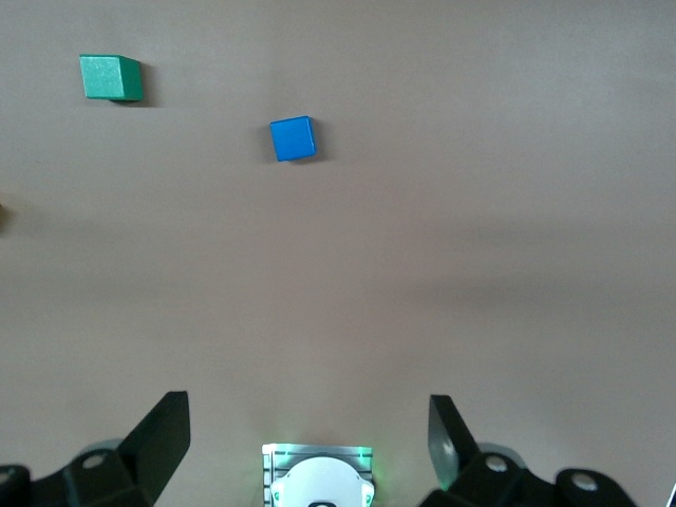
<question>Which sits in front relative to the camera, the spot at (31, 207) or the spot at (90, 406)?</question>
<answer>the spot at (31, 207)</answer>
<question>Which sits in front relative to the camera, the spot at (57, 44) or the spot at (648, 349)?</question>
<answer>the spot at (57, 44)</answer>
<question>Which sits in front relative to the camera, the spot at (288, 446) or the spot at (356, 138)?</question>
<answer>the spot at (356, 138)</answer>
